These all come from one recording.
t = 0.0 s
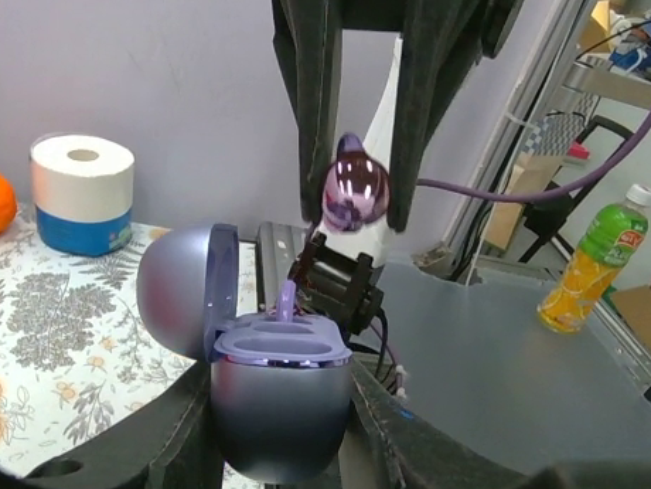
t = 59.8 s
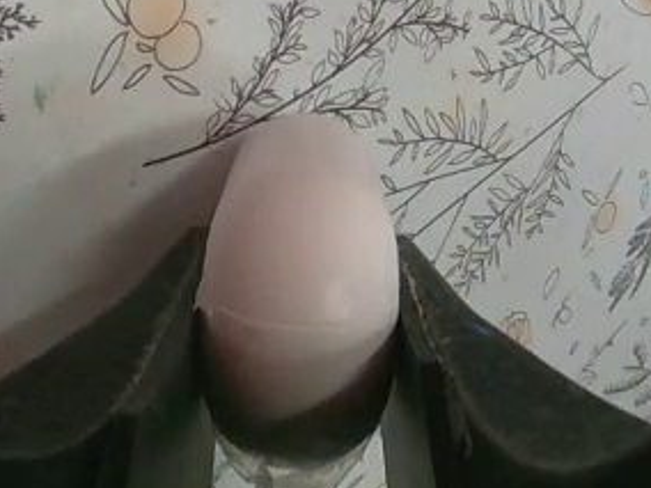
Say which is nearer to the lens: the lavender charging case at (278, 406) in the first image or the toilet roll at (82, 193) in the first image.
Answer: lavender charging case
